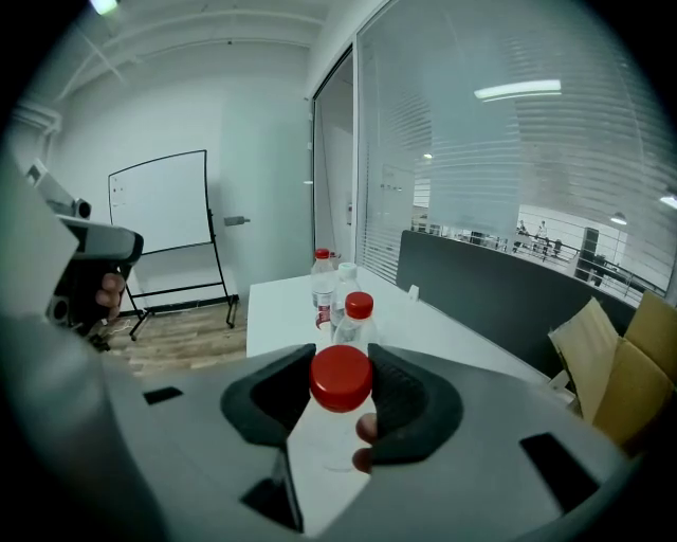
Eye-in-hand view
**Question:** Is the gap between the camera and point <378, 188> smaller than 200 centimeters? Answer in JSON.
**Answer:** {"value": true}

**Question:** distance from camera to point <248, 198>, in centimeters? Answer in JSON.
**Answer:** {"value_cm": 128.5}

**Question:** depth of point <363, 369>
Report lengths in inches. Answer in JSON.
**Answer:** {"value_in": 3.6}

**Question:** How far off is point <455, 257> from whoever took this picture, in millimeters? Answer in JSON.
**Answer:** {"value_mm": 417}

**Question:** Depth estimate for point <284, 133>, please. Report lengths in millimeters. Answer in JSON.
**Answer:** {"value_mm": 1272}

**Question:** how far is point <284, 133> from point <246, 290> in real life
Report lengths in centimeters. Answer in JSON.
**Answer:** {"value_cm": 163.6}

